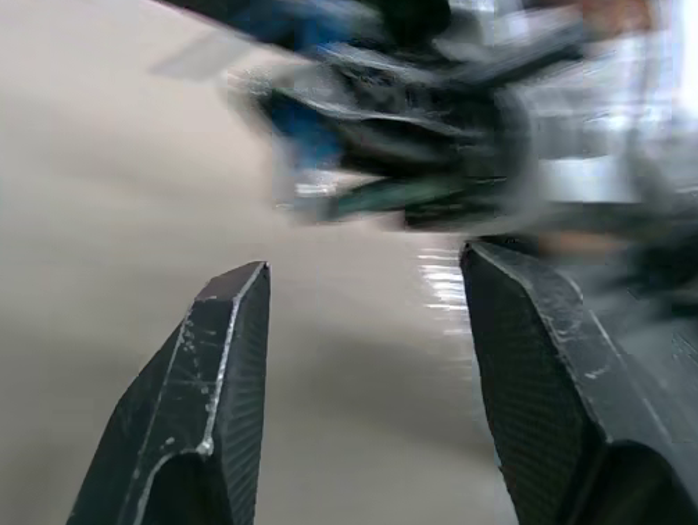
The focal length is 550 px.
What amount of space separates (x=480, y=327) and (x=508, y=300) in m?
0.013

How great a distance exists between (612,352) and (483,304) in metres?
0.024

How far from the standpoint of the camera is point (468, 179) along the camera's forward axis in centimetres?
16.1

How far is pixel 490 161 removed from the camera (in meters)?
0.159

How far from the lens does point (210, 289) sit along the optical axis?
3.17 inches

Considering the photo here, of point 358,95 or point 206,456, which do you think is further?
point 358,95

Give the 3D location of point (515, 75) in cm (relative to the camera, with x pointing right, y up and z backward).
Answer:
(4.5, 5.1, -15.0)

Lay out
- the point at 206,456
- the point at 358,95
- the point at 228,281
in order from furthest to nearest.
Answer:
the point at 358,95, the point at 228,281, the point at 206,456

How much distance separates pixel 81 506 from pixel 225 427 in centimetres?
1.6

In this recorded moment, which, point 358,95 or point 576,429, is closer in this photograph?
point 576,429

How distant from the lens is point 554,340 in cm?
6.8

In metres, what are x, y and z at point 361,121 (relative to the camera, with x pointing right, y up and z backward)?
(0.003, 0.035, -0.136)

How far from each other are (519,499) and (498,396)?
1.4 centimetres

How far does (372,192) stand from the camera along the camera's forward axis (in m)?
0.153

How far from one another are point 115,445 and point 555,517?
5.2 cm

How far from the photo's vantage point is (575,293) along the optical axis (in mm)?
78

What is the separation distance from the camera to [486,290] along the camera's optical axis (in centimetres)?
8.9

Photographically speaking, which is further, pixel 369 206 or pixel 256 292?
pixel 369 206

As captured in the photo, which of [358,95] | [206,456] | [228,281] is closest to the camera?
[206,456]

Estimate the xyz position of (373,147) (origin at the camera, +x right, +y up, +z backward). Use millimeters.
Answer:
(6, 30, -142)

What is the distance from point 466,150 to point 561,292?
0.292ft

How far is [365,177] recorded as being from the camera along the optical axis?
0.161 metres

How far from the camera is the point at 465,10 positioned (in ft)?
0.543
